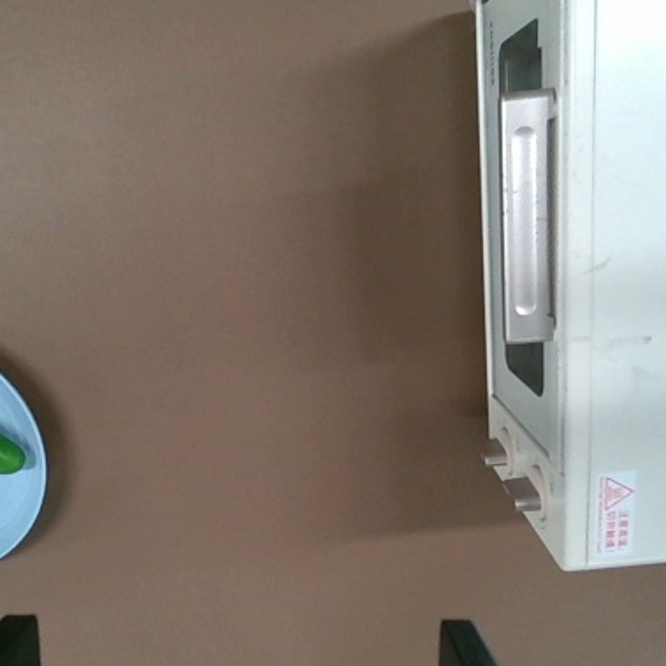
Prompt: How long is the handle physically?
Response: I'd guess 13.2 centimeters.

Prompt: Give the depth of the white sticker relative to the camera.
Response: Estimated at 39.2 centimeters.

Prompt: What would you say the width of the handle is?
Response: The handle: about 2.5 centimeters.

